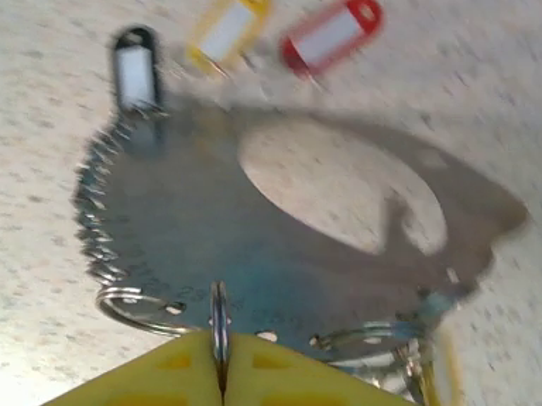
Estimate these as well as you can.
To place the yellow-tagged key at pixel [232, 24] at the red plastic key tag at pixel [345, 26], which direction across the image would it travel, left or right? Right
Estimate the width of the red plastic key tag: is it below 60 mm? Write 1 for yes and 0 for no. 1
